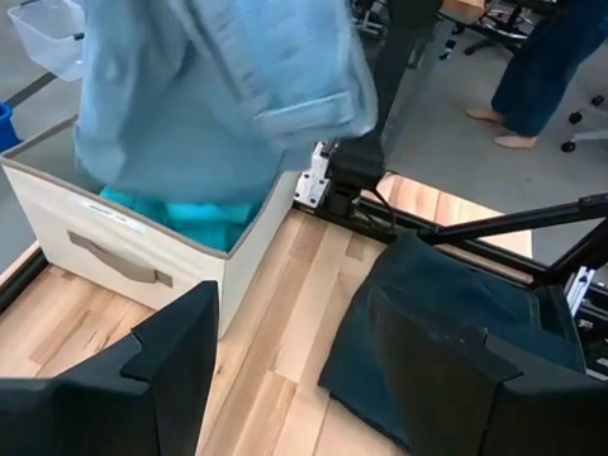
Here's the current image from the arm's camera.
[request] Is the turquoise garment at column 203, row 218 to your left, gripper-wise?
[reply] Yep
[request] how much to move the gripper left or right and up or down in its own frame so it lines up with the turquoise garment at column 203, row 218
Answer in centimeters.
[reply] 7.4 cm left / 9.1 cm down
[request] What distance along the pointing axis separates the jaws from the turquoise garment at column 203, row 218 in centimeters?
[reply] 35.4 cm
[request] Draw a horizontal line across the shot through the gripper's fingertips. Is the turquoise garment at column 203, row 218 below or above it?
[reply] Above
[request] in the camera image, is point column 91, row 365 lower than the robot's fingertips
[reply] Yep
